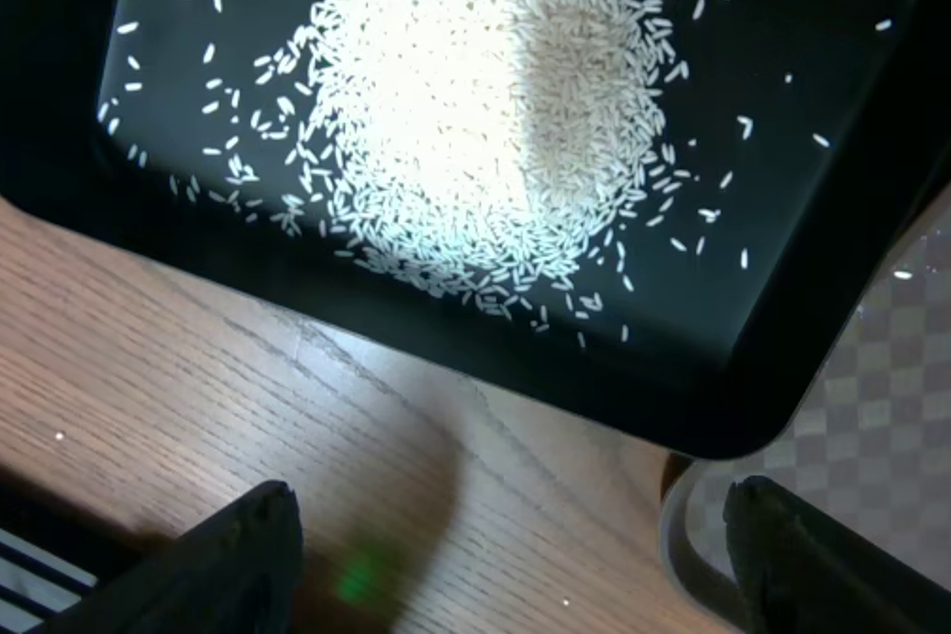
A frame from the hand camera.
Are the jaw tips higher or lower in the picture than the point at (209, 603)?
higher
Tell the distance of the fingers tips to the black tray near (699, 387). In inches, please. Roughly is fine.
6 inches
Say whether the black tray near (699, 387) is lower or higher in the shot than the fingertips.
higher
